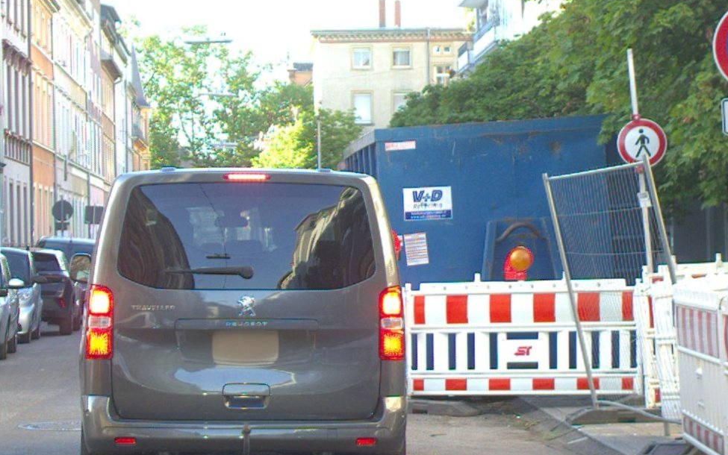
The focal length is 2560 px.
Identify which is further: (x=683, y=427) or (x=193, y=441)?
(x=683, y=427)

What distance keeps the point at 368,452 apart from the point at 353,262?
109 cm

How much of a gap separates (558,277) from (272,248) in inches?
401

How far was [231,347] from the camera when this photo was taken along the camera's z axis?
45.6 ft

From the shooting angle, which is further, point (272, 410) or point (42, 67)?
point (42, 67)

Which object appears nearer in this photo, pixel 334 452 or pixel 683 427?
pixel 334 452

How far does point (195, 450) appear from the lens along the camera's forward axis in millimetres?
13679

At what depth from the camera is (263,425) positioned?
13.9 m

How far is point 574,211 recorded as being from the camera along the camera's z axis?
78.2 feet

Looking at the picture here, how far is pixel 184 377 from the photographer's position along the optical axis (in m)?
13.8

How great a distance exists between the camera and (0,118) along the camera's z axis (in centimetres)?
6227

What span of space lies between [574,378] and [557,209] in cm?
157

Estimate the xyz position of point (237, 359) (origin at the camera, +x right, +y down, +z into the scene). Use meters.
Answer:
(-0.68, 0.71, 13.81)

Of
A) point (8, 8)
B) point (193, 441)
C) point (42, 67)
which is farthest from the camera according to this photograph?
point (42, 67)

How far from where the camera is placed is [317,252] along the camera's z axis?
13.9 metres

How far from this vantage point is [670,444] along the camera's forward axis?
61.2ft

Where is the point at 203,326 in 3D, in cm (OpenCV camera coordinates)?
(-87, 53, 1381)

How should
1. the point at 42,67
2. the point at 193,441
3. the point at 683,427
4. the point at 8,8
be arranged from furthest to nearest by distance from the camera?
the point at 42,67 → the point at 8,8 → the point at 683,427 → the point at 193,441

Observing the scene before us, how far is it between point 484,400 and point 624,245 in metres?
2.49

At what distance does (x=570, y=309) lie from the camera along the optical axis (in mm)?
22107

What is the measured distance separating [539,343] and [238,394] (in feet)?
33.5

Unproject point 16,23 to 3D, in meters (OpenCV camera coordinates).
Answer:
(-9.69, -5.67, 71.33)

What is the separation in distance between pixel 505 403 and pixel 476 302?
271 centimetres
